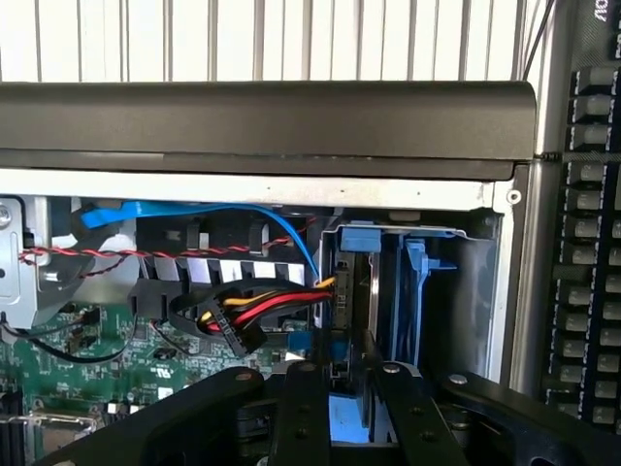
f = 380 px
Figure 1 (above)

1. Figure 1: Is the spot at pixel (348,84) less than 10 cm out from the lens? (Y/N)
N.
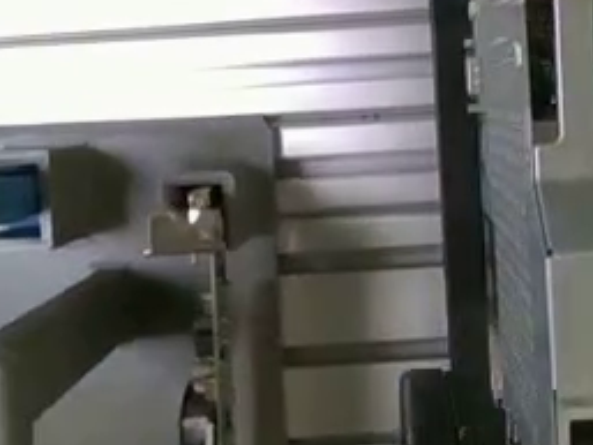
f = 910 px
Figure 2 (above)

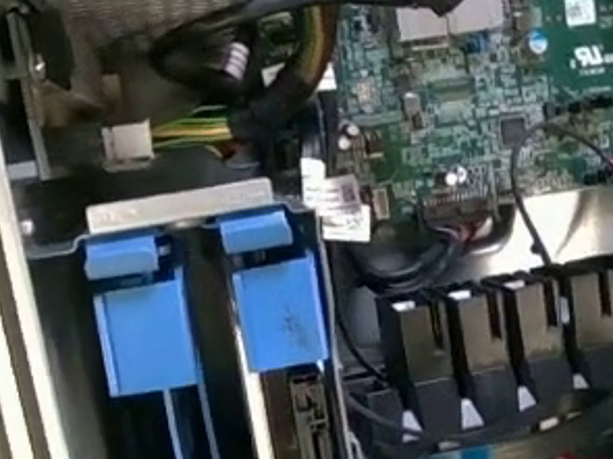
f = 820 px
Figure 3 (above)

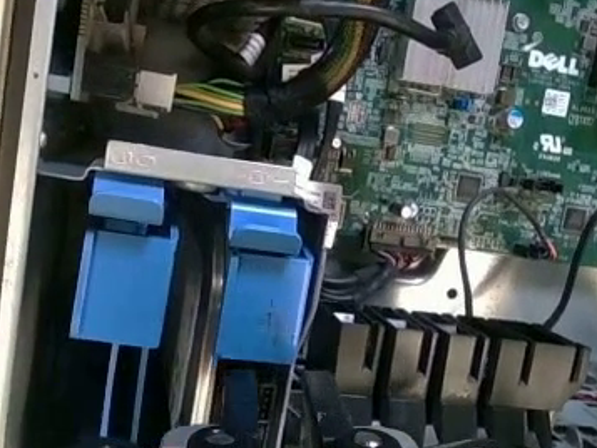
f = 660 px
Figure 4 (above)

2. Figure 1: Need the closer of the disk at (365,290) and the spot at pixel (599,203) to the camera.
The disk at (365,290).
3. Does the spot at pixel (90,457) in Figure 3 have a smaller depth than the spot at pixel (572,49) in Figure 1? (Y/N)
Y.
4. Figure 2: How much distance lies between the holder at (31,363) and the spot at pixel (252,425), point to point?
14.5 cm.
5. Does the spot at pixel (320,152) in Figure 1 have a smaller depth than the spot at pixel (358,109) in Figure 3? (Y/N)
Y.
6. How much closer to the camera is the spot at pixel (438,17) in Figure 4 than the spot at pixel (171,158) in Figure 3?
3.9 cm.
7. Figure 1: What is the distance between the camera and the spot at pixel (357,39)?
30.8 cm.
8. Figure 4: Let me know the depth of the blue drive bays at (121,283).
15.0 cm.
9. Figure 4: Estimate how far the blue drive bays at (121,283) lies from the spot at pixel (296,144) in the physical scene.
11.0 cm.
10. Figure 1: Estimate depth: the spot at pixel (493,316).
14.7 cm.
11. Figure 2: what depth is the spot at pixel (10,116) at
38.9 cm.
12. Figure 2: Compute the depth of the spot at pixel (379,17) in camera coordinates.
36.8 cm.
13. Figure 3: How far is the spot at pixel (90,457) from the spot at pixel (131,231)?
5.9 cm.
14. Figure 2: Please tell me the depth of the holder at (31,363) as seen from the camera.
26.9 cm.
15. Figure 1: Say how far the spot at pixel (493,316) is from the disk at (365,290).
5.2 cm.
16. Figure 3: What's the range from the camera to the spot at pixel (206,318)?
21.3 cm.
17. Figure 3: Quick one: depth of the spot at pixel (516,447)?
18.9 cm.
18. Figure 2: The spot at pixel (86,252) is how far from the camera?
38.6 cm.
